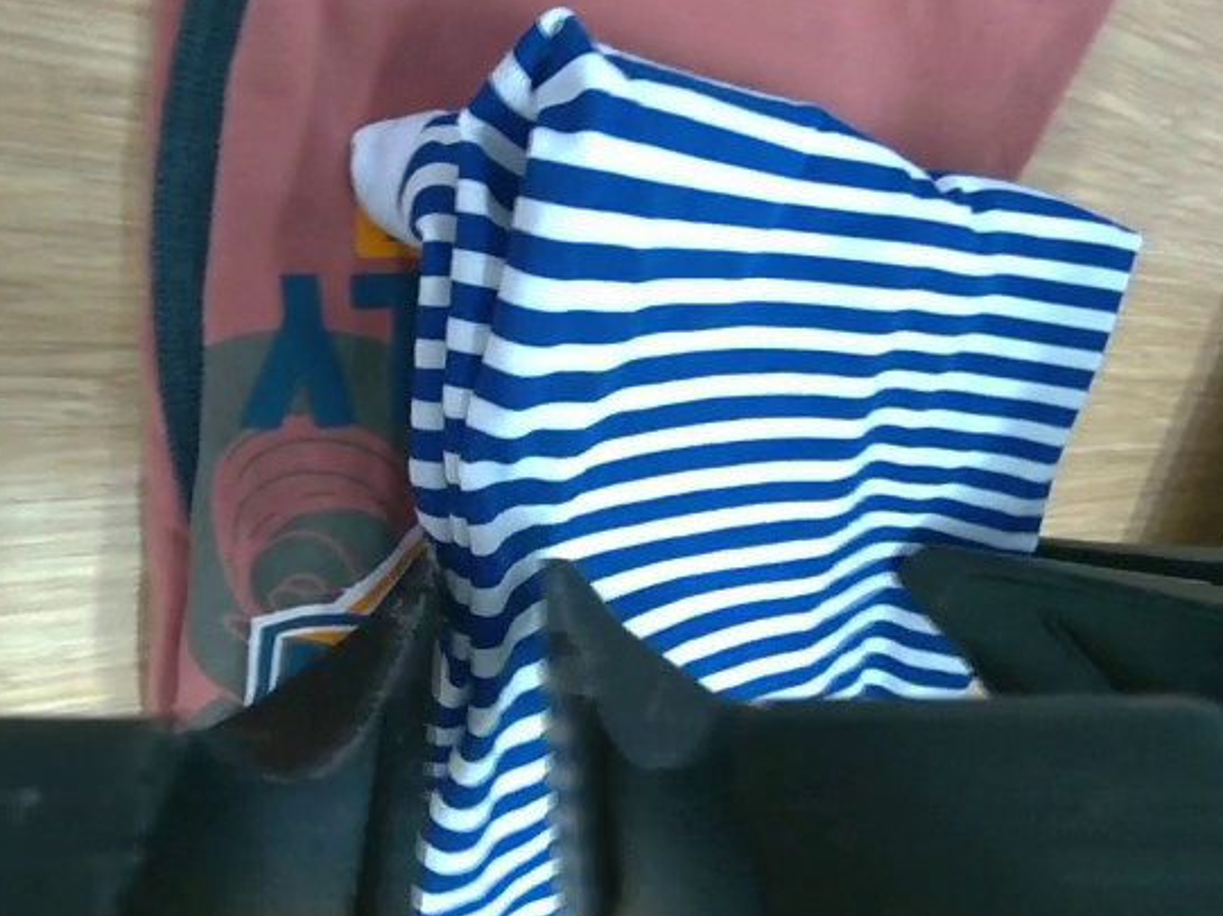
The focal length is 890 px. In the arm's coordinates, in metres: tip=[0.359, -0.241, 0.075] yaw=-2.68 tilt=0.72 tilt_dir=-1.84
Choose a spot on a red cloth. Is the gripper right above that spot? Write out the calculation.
Red cloth: pixel (943, 41)
Going straight down, the gripper lands at: (495, 572)
Offset right in the picture ≈ 0.134 m
Offset up in the picture ≈ 0.089 m
Picture right, in the arm's axes = (cos(yaw), sin(yaw)) = (cos(-2.68), sin(-2.68)) = (-0.895, -0.445)
Picture up, in the arm's axes = (-sin(yaw), cos(yaw)) = (0.445, -0.895)
Move = offset right * picture right + offset up * picture up = 0.134 * (-0.895, -0.445) + 0.089 * (0.445, -0.895) = (-0.080, -0.139) m
Goal = tip + move = (0.359, -0.241) + (-0.080, -0.139) = (0.279, -0.380) m
Length of the move = sqrt((-0.080)^2 + (-0.139)^2) = 0.160 m
Lined up (within 0.02 m)? 0.160 >= 0.02, so no
